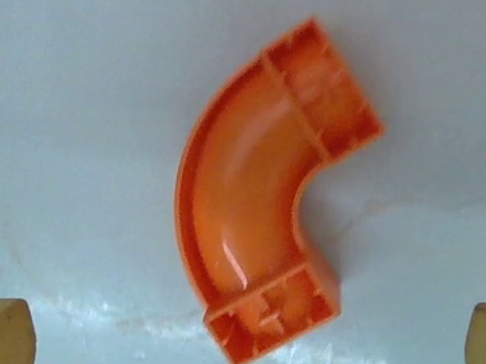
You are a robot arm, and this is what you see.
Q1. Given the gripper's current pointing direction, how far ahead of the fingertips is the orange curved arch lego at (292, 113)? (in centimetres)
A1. About 4.6 centimetres.

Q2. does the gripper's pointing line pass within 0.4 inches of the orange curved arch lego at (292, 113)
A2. No.

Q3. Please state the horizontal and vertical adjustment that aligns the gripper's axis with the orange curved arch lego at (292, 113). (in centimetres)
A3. Right by 1.0 centimetres and up by 2.2 centimetres.

